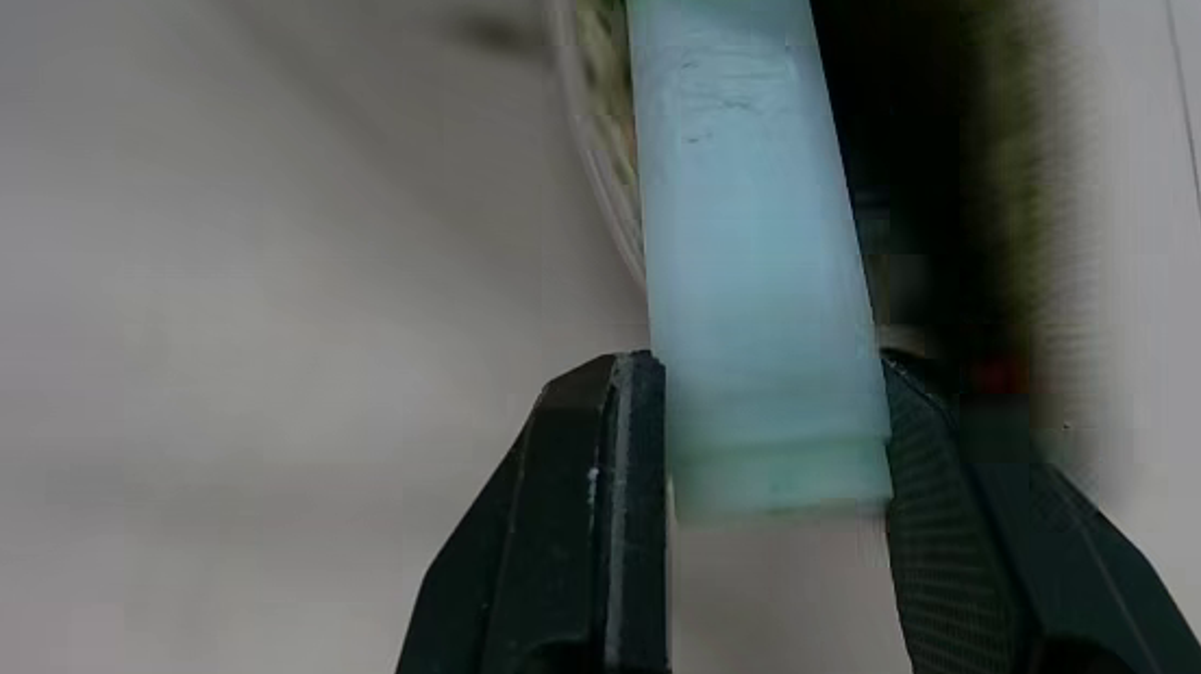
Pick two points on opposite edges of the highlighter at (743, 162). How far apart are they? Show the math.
Physical span ≈ 2.4 cm
Opposite edges: (638, 178), (838, 149)
Apparent span = √((838 - 638)² + (178 - 149)²) = 202 px
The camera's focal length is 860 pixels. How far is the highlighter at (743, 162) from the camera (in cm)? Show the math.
Distance from the camera = focal length · physical span / apparent span = 860 · 2.4 / 202 = 10.2 cm
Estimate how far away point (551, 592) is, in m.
0.061
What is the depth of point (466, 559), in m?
0.065
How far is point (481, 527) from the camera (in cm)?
6.7
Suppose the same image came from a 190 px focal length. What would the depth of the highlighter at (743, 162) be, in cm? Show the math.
Distance from the camera = focal length · physical span / apparent span = 190 · 2.4 / 202 = 2.3 cm
